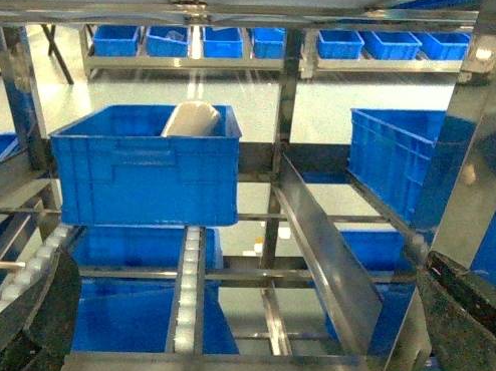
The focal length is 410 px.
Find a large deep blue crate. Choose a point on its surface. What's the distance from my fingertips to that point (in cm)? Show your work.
Where the fingertips would meet: at (252, 273), depth ≈ 10.0 cm
Large deep blue crate: at (125, 174), depth ≈ 68.0 cm
Forward = object depth - fingertip depth = 68.0 - 10.0 = 58.0 cm
Right of the fingertips ≈ -16.3 cm
Down from the fingertips ≈ -3.4 cm
Straight-line distance = sqrt(forward^2 + right^2 + down^2) = sqrt(58.0^2 + (-16.3)^2 + (-3.4)^2) = 60.3 cm
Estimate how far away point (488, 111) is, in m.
0.264
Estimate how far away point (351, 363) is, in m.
0.439
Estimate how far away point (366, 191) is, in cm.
97.3
